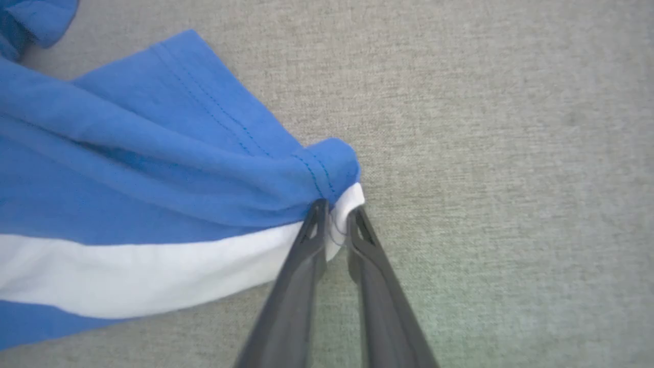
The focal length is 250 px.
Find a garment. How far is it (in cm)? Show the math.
Location: (162, 184)
Edge pixels: (147, 49), (187, 306)
Apparent size = sqrt((187 - 147)^2 + (306 - 49)^2) = 260 px
Real size ≈ 11.2 cm
Depth = focal length * real size / apparent size = 250 * 11.2 / 260 = 10.8 cm
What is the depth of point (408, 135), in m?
0.102
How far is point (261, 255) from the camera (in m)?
0.095
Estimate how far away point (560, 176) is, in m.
0.095
